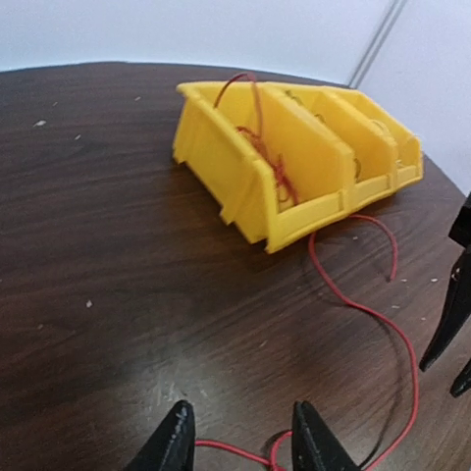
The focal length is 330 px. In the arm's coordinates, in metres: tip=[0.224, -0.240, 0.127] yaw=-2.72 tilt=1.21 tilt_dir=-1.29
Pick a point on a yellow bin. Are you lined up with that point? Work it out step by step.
Yellow bin: pixel (347, 156)
Going straight down, the gripper lands at: (181, 453)
Error right in the picture: about 0.122 m
Error up in the picture: about 0.254 m
Picture right, in the arm's axes = (cos(yaw), sin(yaw)) = (cos(-2.72), sin(-2.72)) = (-0.912, -0.409)
Picture up, in the arm's axes = (-sin(yaw), cos(yaw)) = (0.409, -0.912)
Move = error right * picture right + error up * picture up = 0.122 * (-0.912, -0.409) + 0.254 * (0.409, -0.912) = (-0.007, -0.282) m
Goal = tip + move = (0.224, -0.240) + (-0.007, -0.282) = (0.217, -0.522) m
Distance to move = sqrt((-0.007)^2 + (-0.282)^2) = 0.282 m
Lined up (within 0.02 m)? 0.282 >= 0.02, so no
